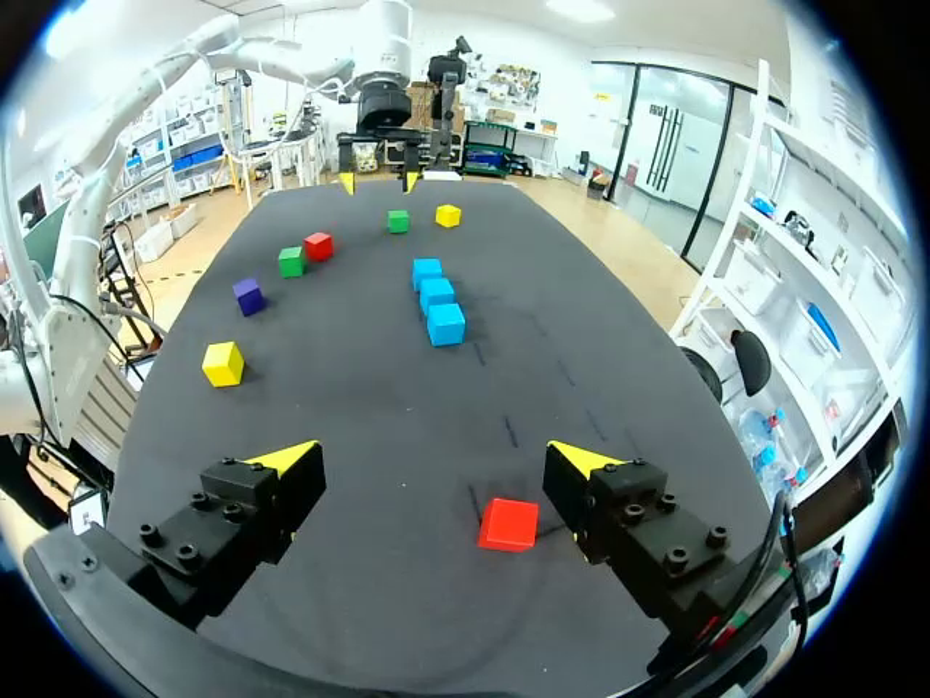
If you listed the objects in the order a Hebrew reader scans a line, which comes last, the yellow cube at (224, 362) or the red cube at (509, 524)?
the yellow cube
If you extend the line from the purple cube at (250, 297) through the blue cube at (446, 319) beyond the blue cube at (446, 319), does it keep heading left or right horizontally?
right
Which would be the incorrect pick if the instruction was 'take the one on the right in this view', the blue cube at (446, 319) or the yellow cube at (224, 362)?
the yellow cube
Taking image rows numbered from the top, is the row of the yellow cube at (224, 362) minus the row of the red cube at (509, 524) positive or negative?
negative
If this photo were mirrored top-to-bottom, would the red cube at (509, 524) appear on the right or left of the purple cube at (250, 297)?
right
